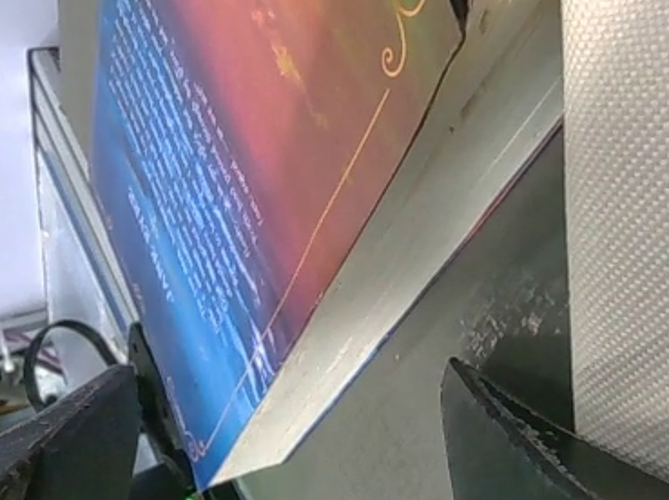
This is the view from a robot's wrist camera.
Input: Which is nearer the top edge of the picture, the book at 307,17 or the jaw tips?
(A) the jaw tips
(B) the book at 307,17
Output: (B)
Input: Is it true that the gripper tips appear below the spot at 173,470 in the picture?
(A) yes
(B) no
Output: (B)
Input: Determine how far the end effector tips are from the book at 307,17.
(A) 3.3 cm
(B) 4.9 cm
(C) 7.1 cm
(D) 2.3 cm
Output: (C)
